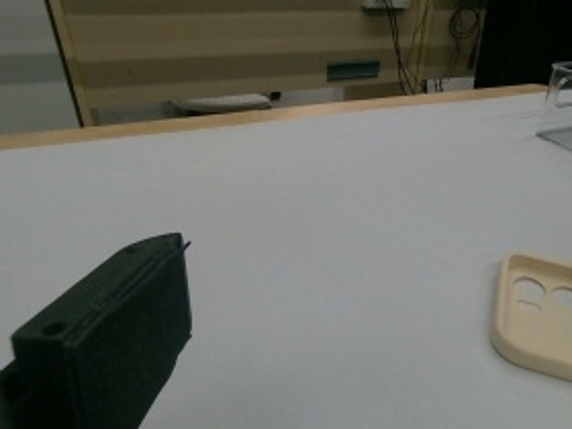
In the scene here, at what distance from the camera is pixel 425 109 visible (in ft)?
1.672

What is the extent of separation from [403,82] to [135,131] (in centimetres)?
139.2

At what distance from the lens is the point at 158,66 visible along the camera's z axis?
141.2 cm

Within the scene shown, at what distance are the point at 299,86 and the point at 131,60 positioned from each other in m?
0.540

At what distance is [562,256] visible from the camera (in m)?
0.263

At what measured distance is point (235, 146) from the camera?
41.5 cm

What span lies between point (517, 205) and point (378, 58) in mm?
1407

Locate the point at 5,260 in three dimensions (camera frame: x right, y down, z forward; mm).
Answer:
(-159, 27, 271)

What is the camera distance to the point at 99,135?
0.488 meters

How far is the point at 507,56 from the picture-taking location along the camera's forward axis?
139.6cm

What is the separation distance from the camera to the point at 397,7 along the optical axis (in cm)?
149.4

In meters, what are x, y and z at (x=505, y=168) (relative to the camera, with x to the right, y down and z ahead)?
(0.196, -0.041, 0.376)

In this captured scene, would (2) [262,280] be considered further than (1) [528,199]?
No

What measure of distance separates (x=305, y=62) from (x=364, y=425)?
1.491 metres

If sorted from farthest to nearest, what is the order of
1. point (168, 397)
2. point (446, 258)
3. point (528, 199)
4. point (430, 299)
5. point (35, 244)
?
point (528, 199)
point (35, 244)
point (446, 258)
point (430, 299)
point (168, 397)

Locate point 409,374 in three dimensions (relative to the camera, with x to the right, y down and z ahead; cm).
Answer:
(5.5, 7.2, 19.1)

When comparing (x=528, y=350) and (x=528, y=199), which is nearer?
(x=528, y=350)

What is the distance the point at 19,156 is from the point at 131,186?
0.387 feet

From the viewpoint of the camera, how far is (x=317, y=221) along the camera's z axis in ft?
0.996

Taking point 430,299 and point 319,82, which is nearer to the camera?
point 430,299

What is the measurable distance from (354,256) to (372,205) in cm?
6.5

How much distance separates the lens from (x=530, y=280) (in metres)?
0.244

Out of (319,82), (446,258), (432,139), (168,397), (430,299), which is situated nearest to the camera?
(168,397)
